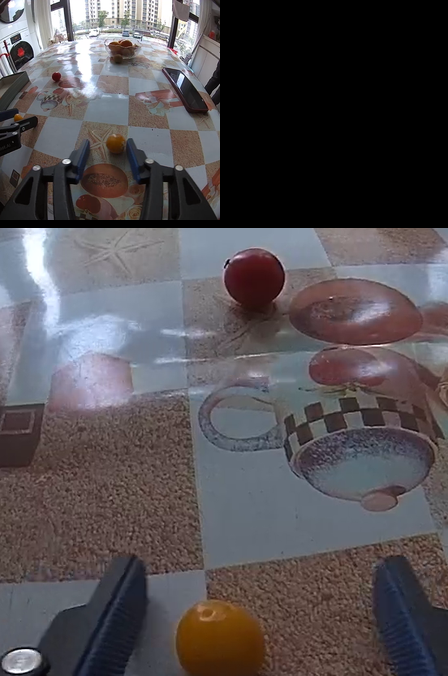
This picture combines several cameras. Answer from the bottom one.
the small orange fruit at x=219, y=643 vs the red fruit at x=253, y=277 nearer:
small orange fruit
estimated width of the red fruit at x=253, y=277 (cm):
2
